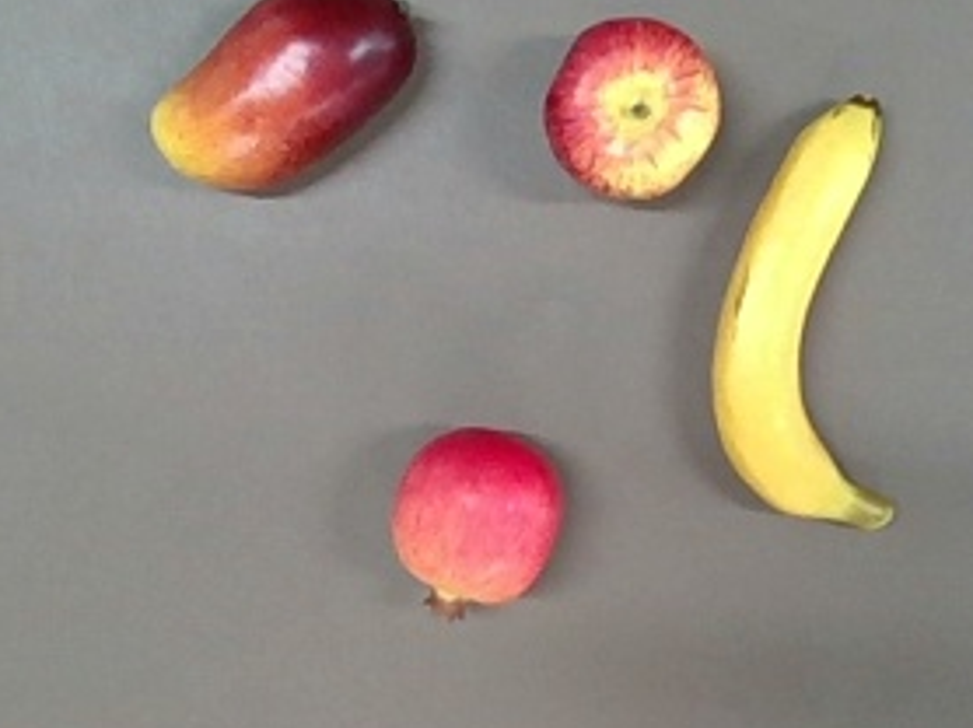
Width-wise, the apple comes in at 3 in.
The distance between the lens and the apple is 22 in.
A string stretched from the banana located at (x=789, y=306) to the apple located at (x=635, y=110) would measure 4 in.
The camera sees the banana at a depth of 23 in.
